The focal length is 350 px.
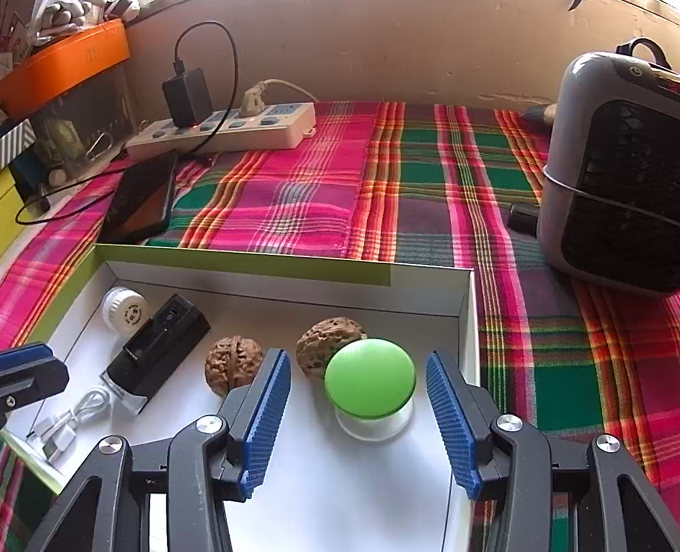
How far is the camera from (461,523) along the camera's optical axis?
8.2 cm

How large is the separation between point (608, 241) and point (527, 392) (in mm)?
90

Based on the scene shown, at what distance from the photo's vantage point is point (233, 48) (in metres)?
0.407

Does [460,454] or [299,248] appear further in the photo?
[299,248]

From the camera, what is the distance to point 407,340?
6.48 inches

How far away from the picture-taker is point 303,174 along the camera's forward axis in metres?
0.292

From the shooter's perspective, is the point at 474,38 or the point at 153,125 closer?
the point at 474,38

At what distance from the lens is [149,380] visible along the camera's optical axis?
0.495 feet

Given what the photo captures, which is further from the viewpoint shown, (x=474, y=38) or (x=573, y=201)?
(x=474, y=38)

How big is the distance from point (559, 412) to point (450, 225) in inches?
5.44

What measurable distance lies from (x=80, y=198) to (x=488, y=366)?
475mm

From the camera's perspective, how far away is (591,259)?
0.506ft

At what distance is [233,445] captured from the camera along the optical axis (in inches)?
2.89

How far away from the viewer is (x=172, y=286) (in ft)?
0.680

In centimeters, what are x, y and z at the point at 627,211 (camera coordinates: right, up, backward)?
(14.3, 3.2, -12.7)

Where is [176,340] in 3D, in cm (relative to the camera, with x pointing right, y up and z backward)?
(-8.3, -3.3, -16.1)

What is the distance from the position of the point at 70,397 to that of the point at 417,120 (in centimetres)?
41.0

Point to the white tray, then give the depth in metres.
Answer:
(358, 511), 0.113 metres
